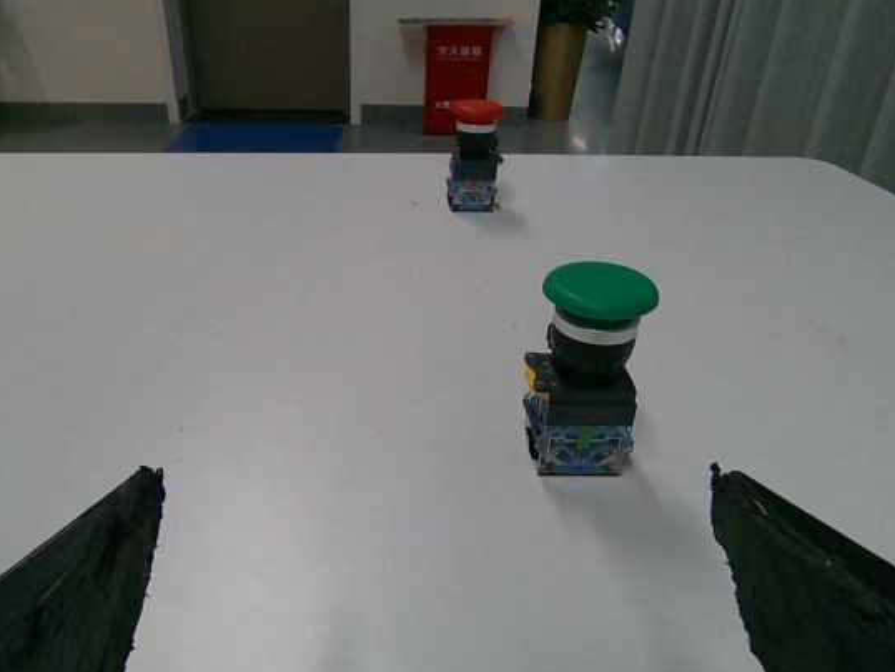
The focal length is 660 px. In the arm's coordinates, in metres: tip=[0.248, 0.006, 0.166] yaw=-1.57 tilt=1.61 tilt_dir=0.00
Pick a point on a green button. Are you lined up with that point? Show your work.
Green button: pixel (594, 370)
Going straight down, the gripper lands: below the picture
Offset right in the picture ≈ 0.067 m
Offset up in the picture ≈ 0.116 m
Picture right, in the arm's axes = (cos(yaw), sin(yaw)) = (cos(-1.57), sin(-1.57)) = (0.001, -1.000)
Picture up, in the arm's axes = (-sin(yaw), cos(yaw)) = (1.000, 0.001)
Move = offset right * picture right + offset up * picture up = 0.067 * (0.001, -1.000) + 0.116 * (1.000, 0.001) = (0.116, -0.067) m
Target = tip + move = (0.248, 0.006) + (0.116, -0.067) = (0.364, -0.061) m
Distance to move = sqrt(0.116^2 + (-0.067)^2) = 0.134 m
Lined up (within 0.02 m)? 0.134 >= 0.02, so no
